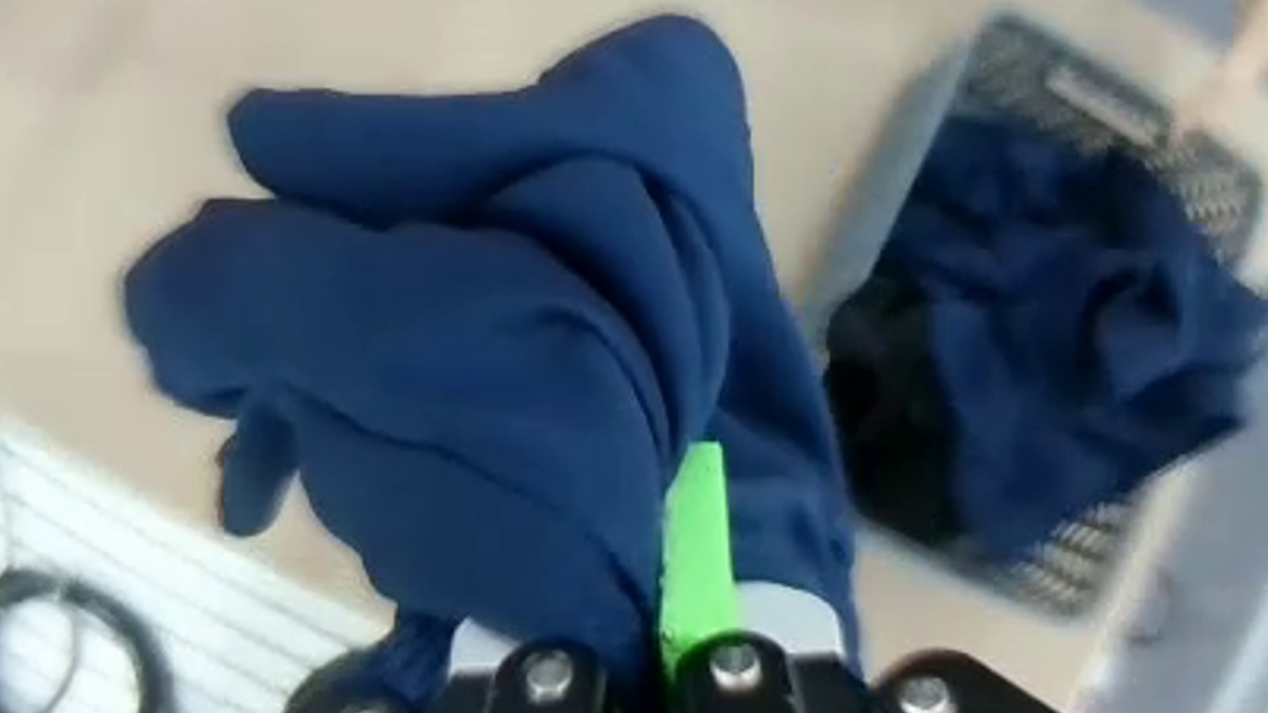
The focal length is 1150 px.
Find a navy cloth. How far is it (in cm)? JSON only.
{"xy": [1045, 342], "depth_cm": 57.1}
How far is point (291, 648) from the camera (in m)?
0.802
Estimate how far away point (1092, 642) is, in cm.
75.3
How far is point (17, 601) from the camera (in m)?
0.755
